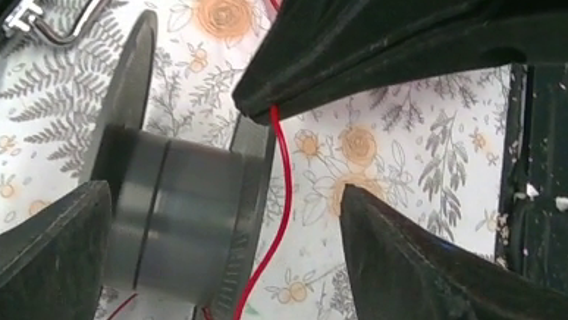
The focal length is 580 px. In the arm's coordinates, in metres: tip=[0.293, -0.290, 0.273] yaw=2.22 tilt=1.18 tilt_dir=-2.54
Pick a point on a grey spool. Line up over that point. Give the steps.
Grey spool: pixel (188, 197)
Where the gripper would land: (194, 242)
Offset right in the image ≈ -0.003 m
Offset up in the image ≈ 0.020 m
Image right, in the arm's axes = (cos(yaw), sin(yaw)) = (cos(2.22), sin(2.22)) = (-0.605, 0.797)
Image up, in the arm's axes = (-sin(yaw), cos(yaw)) = (-0.797, -0.605)
Move = offset right × image right + offset up × image up = -0.003 × (-0.605, 0.797) + 0.020 × (-0.797, -0.605) = (-0.014, -0.014) m
Target = tip + move = (0.293, -0.290) + (-0.014, -0.014) = (0.279, -0.304) m
Length of the move = √((-0.014)² + (-0.014)²) = 0.01980 m
Already lined up (within 0.02 m)? 0.01980 < 0.02, so yes
